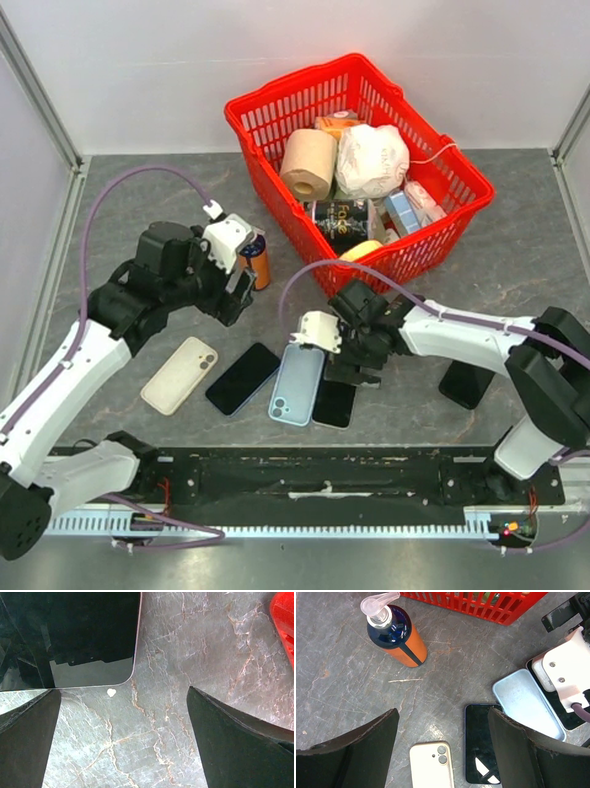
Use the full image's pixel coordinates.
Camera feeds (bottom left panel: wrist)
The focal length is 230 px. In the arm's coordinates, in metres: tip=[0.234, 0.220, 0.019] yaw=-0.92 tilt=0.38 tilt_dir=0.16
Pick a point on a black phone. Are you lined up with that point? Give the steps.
Black phone: pixel (9, 628)
Going straight down, the gripper lands at: (120, 683)
Offset right in the picture: about -0.059 m
Offset up in the picture: about 0.048 m
Picture right, in the arm's axes = (cos(yaw), sin(yaw)) = (cos(-0.92), sin(-0.92)) = (0.606, -0.796)
Picture up, in the arm's axes = (-sin(yaw), cos(yaw)) = (0.796, 0.606)
Move = offset right * picture right + offset up * picture up = -0.059 * (0.606, -0.796) + 0.048 * (0.796, 0.606) = (0.002, 0.076) m
Goal = tip + move = (0.234, 0.220) + (0.002, 0.076) = (0.236, 0.296) m
Length of the move = sqrt(0.002^2 + 0.076^2) = 0.076 m
Lined up (within 0.02 m)? 0.076 >= 0.02, so no
